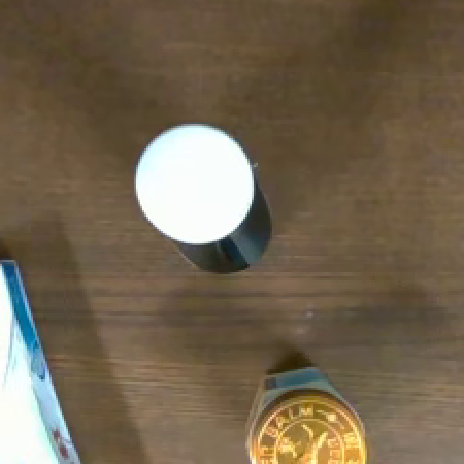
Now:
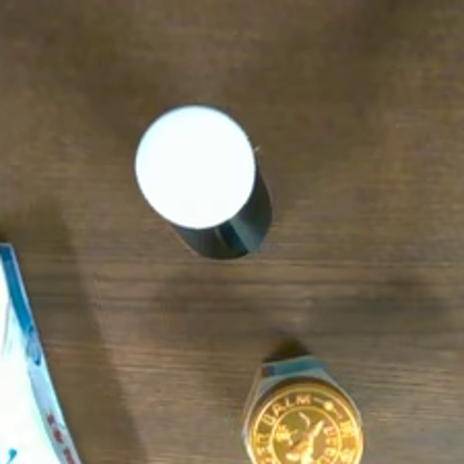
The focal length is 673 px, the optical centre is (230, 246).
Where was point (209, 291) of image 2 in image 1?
[211, 304]
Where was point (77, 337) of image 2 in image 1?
[81, 351]
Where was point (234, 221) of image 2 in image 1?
[234, 236]
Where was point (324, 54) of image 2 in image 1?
[322, 68]
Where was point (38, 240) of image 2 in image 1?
[42, 256]
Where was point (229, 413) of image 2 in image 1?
[233, 425]
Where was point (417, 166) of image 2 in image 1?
[416, 176]
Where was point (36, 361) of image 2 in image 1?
[41, 377]
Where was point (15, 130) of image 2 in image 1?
[17, 148]
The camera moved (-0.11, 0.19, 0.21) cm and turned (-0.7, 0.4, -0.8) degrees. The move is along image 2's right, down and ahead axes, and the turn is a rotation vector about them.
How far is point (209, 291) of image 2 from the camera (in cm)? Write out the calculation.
Match in image 1: (211, 304)
Lens distortion: small
Corrected for the turn = (211, 304) rotated by (0.7, -0.4, 0.8) degrees = (206, 295)
Disparity in y = 295 - 291 = 4 px, too small to triangulate
Depth by eye ≈ 27.8 cm
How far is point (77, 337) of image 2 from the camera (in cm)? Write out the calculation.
Match in image 1: (81, 351)
Lens distortion: small
Corrected for the turn = (81, 351) rotated by (0.7, -0.4, 0.8) degrees = (75, 341)
Disparity in y = 341 - 337 = 4 px, too small to triangulate
Depth by eye ≈ 27.9 cm
